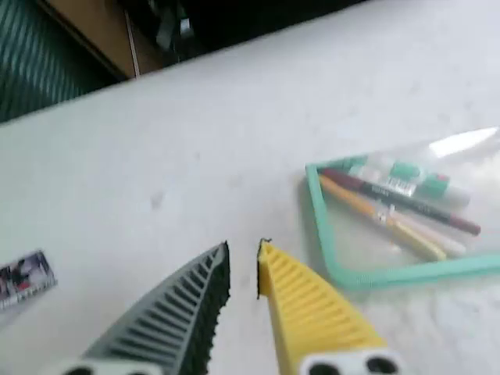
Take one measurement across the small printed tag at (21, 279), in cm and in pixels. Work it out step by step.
Real size ≈ 4.5 cm
Opposite edges: (13, 261), (29, 297)
Apparent size = √((29 − 13)² + (297 − 261)²) = 39 px
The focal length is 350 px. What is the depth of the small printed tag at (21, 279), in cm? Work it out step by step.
Distance = focal length × real size / apparent size = 350 × 4.5 / 39 = 40.4 cm
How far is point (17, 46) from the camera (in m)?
0.87
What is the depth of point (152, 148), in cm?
43.3
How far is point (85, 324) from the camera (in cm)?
34.6
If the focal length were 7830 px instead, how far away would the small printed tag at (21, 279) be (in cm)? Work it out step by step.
Distance = focal length × real size / apparent size = 7830 × 4.5 / 39 = 903.5 cm
